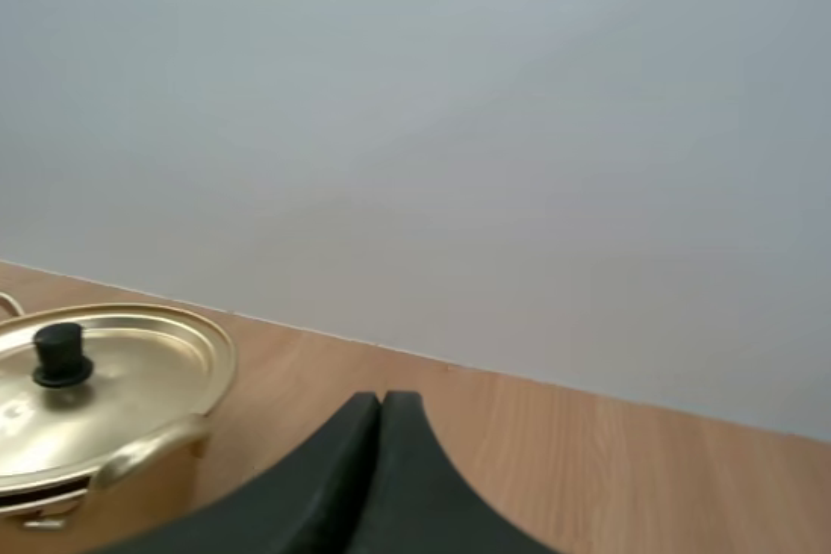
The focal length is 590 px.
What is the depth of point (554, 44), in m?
0.409
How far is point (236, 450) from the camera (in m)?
0.356
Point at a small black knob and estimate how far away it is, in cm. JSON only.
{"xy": [62, 368], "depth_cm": 28.3}
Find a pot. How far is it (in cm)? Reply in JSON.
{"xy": [90, 401], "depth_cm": 27.2}
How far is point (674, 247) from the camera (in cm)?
43.8
